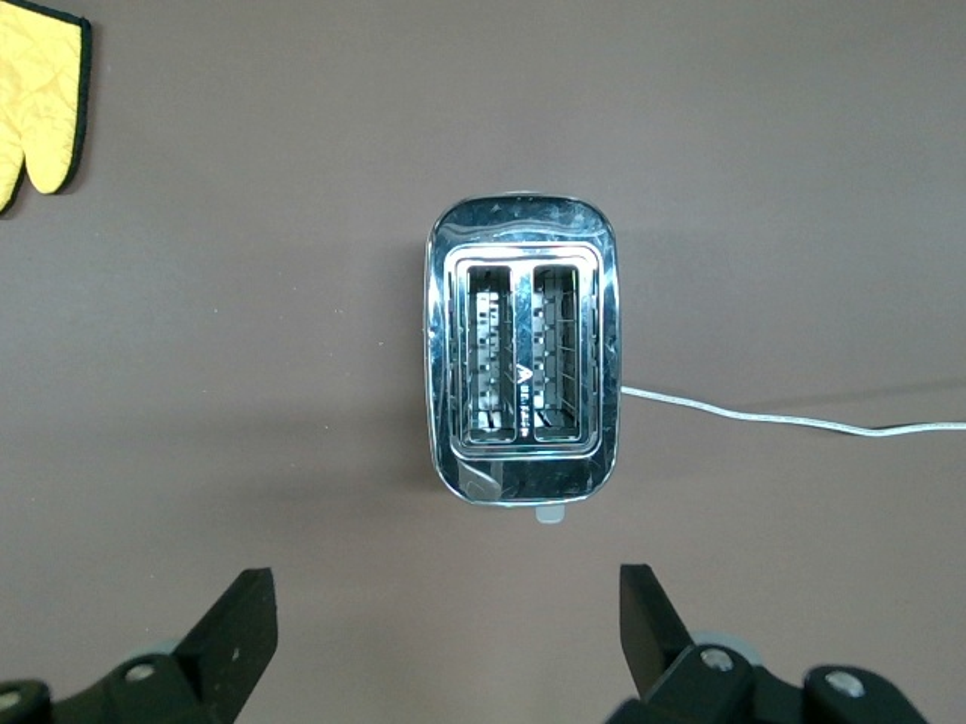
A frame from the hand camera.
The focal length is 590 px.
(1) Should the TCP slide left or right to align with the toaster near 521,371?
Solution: right
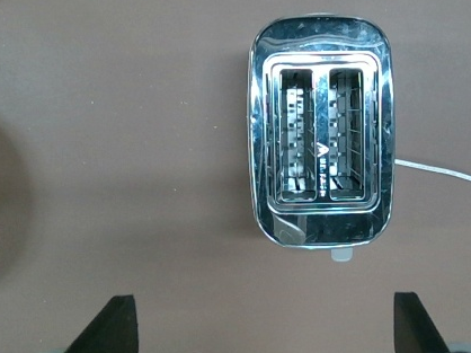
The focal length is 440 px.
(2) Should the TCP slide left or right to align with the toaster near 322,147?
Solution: right
